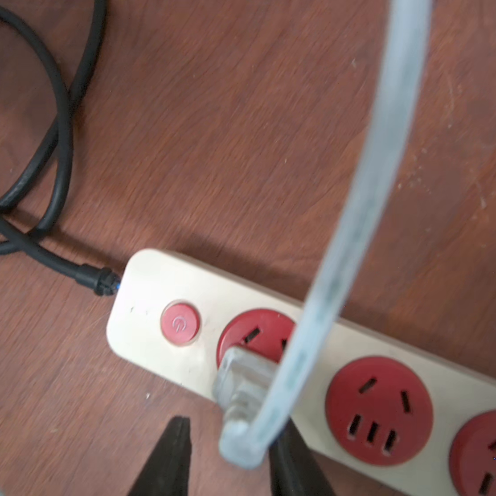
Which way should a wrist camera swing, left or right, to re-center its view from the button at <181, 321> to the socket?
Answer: right
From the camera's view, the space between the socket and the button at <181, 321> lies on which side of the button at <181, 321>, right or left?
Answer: right
